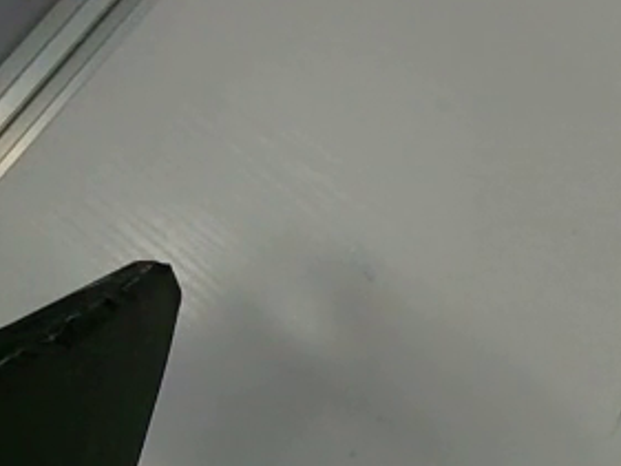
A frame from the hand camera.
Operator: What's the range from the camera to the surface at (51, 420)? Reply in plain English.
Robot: Estimated at 11.3 cm.
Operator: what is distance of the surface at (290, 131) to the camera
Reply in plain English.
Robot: 41.1 cm or so.
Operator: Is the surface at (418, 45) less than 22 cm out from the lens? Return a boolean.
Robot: False
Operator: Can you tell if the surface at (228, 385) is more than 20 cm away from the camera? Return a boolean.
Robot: True
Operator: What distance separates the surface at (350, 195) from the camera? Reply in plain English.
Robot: Depth: 41.0 cm.
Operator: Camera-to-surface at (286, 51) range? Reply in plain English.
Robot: Roughly 41.4 cm from the viewpoint.
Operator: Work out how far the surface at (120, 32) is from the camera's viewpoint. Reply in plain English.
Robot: Roughly 41.7 cm.
